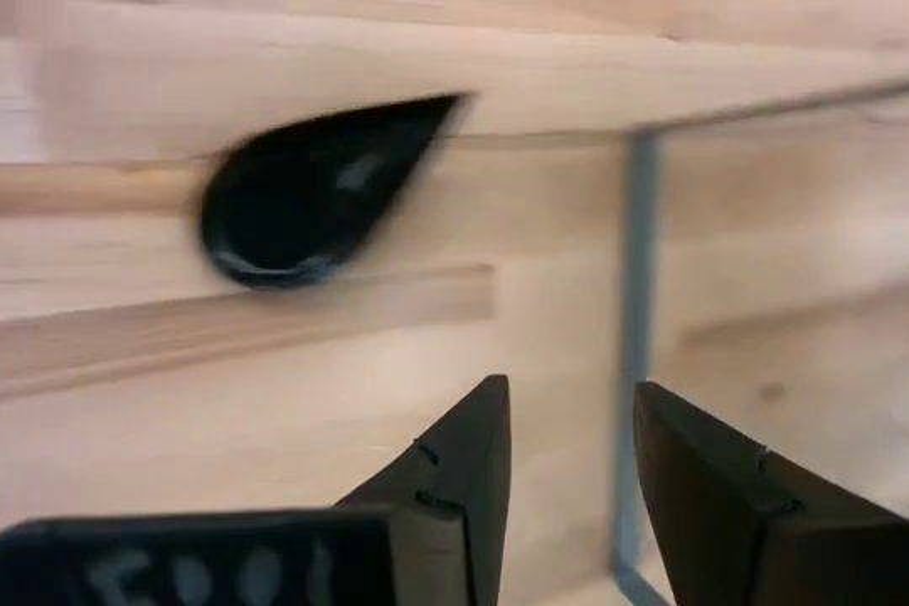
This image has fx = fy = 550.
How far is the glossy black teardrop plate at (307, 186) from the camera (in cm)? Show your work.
Actual size ≈ 4.4 cm
Edge pixels: (320, 118), (353, 252)
Size in the image = √((353 − 320)² + (252 − 118)²) = 138 px
Depth = focal length × actual size ÷ size in the image = 550 × 4.4 ÷ 138 = 17.5 cm
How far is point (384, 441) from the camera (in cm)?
21.5
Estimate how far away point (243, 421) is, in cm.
19.1
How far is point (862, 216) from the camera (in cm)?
30.9
